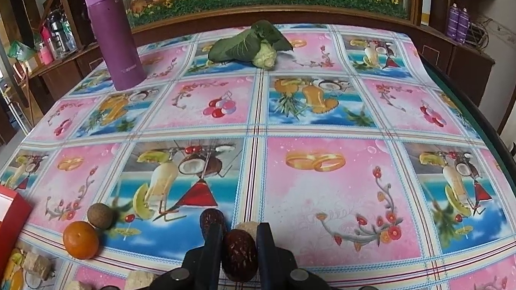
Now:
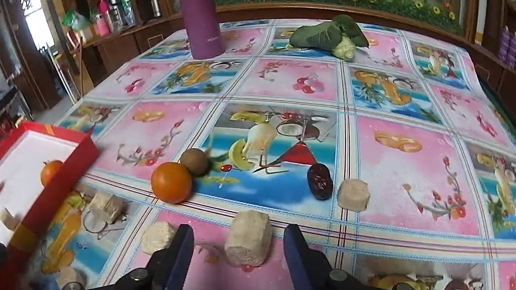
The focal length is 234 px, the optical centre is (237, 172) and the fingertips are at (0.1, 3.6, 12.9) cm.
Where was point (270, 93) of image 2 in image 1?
[179, 123]
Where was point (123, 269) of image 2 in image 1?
out of view
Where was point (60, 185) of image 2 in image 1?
[2, 244]
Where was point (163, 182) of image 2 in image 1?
[72, 243]
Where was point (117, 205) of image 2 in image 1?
[44, 264]
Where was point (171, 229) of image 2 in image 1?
[82, 287]
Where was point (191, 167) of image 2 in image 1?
[96, 223]
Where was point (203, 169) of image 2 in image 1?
[109, 222]
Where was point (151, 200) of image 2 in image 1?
[71, 256]
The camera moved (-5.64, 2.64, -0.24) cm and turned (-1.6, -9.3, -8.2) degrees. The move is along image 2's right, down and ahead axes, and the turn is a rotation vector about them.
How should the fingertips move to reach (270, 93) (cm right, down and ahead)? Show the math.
Same point in image 1: (179, 123)
Lens distortion: too large to triangulate
Depth by eye ≈ 27.4 cm
Right of the camera ≈ 4.1 cm
Down from the camera ≈ -9.7 cm
Offset = (right, down, depth) - fingertips = (4.1, -9.7, 27.4) - (0.1, 3.6, 12.9) = (4.0, -13.3, 14.5) cm
Between the fingers? no
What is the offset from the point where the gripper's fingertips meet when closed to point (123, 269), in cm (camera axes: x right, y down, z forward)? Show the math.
Same point in image 1: out of view, so can't triangulate
Depth by eye ≈ 14.5 cm
Right of the camera ≈ -8.3 cm
Down from the camera ≈ 7.0 cm
Offset = (right, down, depth) - fingertips = (-8.3, 7.0, 14.5) - (0.1, 3.6, 12.9) = (-8.4, 3.4, 1.6) cm
Between the fingers? no
